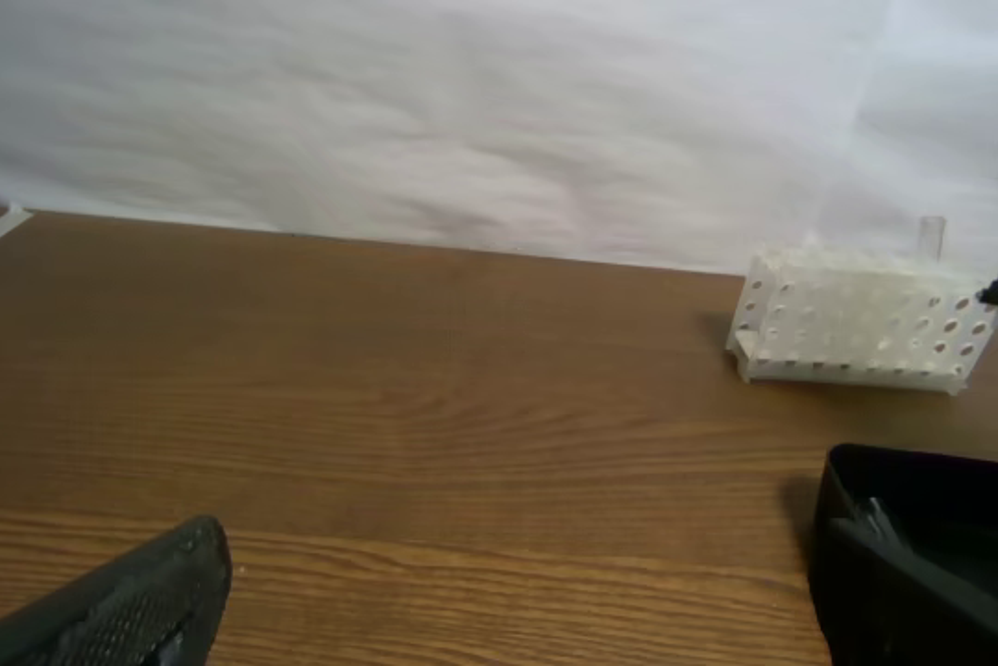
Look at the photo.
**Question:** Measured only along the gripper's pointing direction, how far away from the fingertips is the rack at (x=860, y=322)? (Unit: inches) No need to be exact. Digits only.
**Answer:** 14

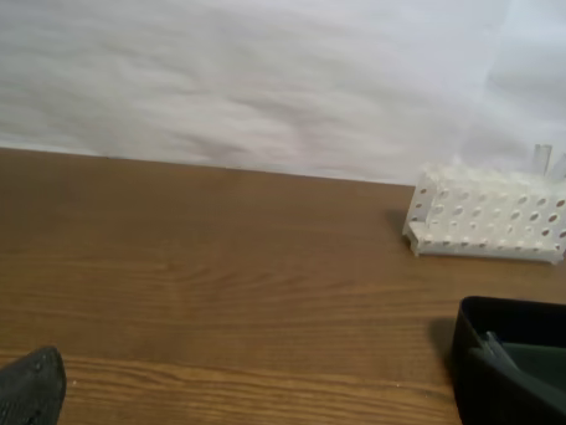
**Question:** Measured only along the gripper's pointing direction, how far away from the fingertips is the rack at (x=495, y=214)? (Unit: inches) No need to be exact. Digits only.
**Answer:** 14

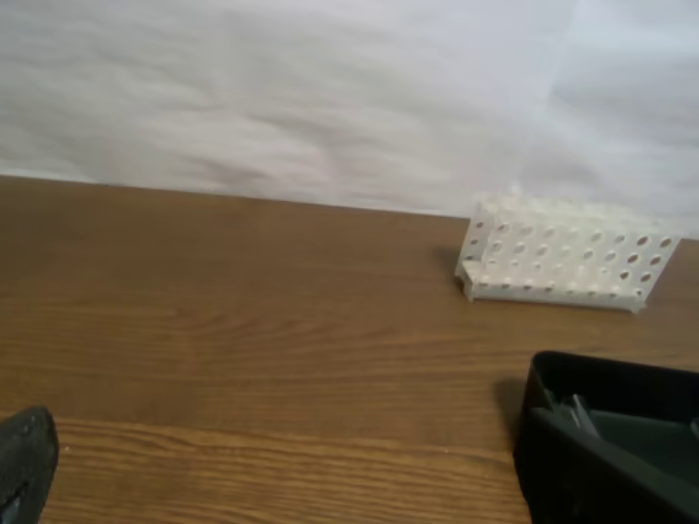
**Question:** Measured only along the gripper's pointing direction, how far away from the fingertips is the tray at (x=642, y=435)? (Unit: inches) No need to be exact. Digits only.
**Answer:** 7

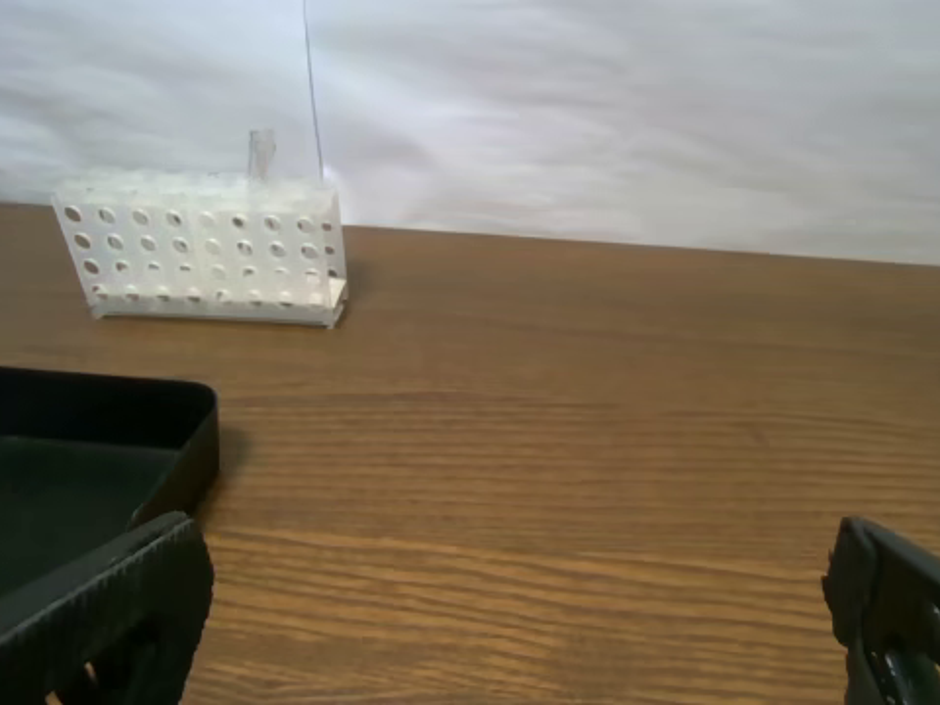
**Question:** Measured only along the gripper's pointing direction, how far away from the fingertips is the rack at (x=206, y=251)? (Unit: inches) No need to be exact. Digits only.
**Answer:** 14

